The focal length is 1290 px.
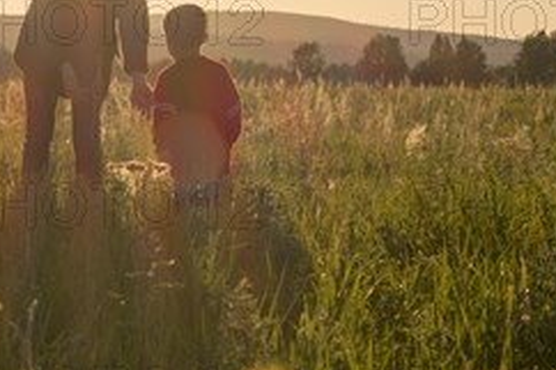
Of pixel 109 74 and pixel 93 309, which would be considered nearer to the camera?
pixel 93 309

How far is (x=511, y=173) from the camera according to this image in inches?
299

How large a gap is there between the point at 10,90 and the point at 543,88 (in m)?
9.76

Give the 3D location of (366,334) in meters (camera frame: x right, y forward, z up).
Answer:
(0.30, 4.56, -0.51)

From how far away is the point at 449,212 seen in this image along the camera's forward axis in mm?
6250

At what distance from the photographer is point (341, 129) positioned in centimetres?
1355

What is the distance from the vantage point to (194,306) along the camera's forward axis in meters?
4.87

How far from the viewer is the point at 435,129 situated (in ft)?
35.4

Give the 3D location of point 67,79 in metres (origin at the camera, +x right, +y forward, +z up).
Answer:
(-1.34, 8.12, 0.67)

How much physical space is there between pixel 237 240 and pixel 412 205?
3.10 feet

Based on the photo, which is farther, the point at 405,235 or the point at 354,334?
the point at 405,235

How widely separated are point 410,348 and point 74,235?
2.49m

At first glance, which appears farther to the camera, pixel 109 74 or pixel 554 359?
pixel 109 74

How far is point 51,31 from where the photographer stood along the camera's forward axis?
826 cm

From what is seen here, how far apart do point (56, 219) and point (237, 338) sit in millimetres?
2613

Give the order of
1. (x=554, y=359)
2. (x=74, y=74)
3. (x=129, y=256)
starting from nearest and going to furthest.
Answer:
(x=554, y=359) → (x=129, y=256) → (x=74, y=74)

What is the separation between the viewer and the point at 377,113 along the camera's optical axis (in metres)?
14.4

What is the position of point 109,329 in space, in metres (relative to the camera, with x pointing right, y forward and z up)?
(-0.58, 4.43, -0.49)

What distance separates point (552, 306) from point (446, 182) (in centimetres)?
256

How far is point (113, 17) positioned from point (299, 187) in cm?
165

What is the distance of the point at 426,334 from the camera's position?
3.95m

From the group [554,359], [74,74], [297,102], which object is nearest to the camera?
[554,359]

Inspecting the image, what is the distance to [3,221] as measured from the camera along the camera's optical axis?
6626 millimetres
